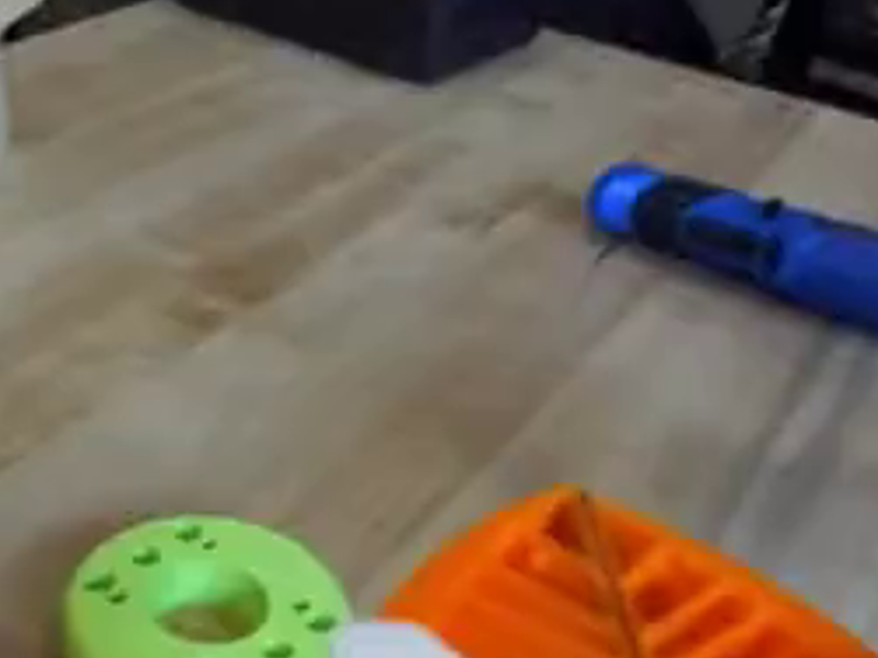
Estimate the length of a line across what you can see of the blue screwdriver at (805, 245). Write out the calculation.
Actual size ~ 4.7 cm
Opposite edges: (788, 306), (816, 212)
Size in pixels = sqrt((816 - 788)**2 + (306 - 212)**2) = 98 px
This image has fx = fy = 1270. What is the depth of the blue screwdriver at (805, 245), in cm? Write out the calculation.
Depth = focal length * actual size / size in pixels = 1270 * 4.7 / 98 = 60.9 cm
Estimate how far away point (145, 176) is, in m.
0.710
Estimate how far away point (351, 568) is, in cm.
44.6
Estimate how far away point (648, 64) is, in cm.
95.7
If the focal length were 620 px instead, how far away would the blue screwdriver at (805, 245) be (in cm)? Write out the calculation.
Depth = focal length * actual size / size in pixels = 620 * 4.7 / 98 = 29.7 cm
